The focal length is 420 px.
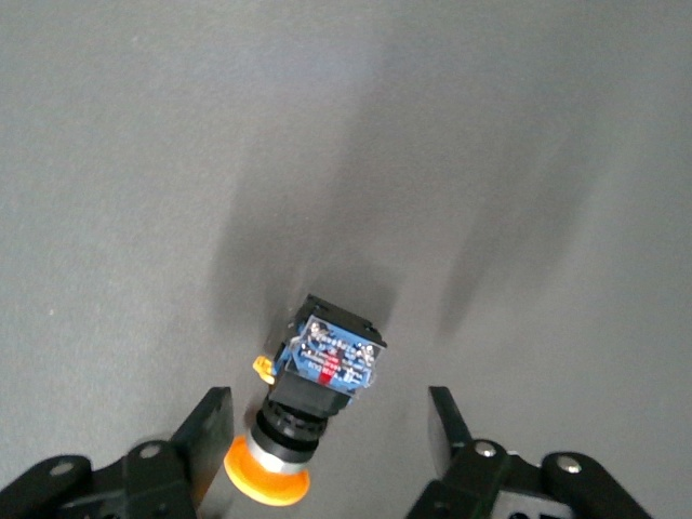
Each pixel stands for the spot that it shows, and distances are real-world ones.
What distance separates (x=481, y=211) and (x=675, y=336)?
13.5cm

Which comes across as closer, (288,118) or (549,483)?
(549,483)

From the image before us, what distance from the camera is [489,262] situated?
0.194m

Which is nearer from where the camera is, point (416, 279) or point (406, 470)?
point (416, 279)

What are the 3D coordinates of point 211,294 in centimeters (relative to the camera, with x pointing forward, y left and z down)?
(17.5, 5.8, 1.4)

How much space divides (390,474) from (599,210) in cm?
16.5

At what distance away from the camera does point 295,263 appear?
178mm

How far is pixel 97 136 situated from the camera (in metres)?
0.155

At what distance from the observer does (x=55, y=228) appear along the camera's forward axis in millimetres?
159

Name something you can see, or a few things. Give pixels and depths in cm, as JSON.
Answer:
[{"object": "button", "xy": [324, 373], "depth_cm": 15.2}]

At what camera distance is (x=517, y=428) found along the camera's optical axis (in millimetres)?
218

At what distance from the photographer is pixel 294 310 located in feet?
0.600

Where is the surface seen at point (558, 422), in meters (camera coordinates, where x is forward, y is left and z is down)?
(0.221, -0.112, 0.086)

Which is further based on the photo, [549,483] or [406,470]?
[406,470]

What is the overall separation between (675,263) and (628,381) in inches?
2.62

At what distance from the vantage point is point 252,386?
18.7 centimetres

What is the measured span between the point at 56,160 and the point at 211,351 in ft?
0.312

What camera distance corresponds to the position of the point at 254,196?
0.170 metres
